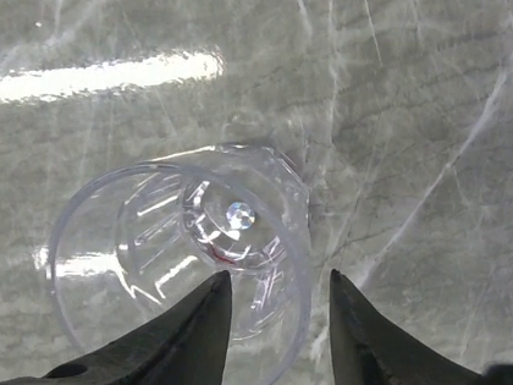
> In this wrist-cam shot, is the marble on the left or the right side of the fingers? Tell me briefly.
Looks like right.
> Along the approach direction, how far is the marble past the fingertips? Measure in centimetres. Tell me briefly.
It's 8.9cm.
